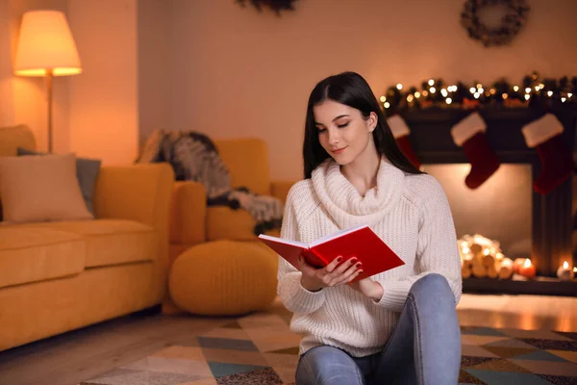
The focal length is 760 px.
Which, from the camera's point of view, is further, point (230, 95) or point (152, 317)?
point (230, 95)

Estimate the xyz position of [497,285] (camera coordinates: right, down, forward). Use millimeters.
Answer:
(1169, 519, 4223)

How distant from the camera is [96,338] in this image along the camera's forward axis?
2.98m

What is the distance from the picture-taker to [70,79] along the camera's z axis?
15.9 feet

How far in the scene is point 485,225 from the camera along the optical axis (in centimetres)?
455

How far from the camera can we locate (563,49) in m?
4.57

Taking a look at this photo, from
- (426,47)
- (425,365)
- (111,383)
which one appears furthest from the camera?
(426,47)

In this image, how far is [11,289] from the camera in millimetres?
2512

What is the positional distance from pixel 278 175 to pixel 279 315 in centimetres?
194

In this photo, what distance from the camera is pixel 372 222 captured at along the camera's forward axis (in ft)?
5.44

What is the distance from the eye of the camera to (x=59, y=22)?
409 cm

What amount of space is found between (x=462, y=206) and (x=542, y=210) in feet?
1.62

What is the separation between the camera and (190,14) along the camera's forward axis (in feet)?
17.7

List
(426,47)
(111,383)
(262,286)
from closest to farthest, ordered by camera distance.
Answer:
1. (111,383)
2. (262,286)
3. (426,47)

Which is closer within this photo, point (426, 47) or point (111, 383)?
point (111, 383)

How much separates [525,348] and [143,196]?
178 centimetres

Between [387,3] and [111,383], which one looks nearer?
[111,383]

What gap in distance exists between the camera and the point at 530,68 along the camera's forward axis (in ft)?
15.1

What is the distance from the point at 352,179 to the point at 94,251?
1.53 metres

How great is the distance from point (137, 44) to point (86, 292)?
2.29 m

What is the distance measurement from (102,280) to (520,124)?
8.40 ft

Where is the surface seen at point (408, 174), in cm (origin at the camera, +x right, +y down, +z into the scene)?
(27, -4, 173)

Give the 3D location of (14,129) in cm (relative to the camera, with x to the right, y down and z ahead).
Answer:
(-126, -29, 348)
